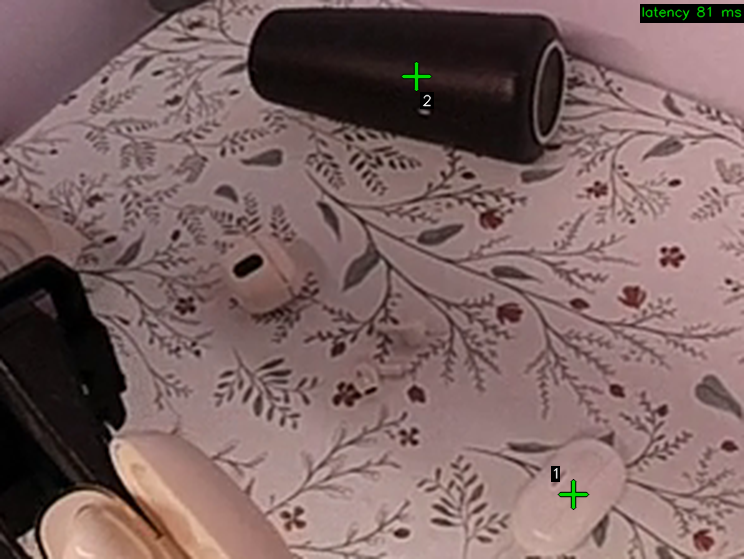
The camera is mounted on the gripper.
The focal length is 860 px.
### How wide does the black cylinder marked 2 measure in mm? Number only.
84

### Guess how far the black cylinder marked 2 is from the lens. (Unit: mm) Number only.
538

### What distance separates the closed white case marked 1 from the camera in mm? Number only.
387

